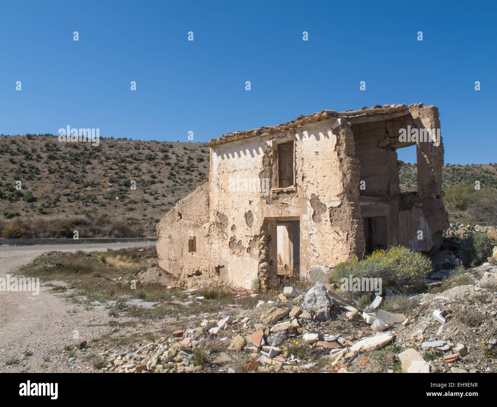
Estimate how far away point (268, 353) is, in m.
5.40
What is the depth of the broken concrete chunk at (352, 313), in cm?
661.3
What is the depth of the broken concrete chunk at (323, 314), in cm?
644.1
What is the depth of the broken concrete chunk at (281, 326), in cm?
607.0
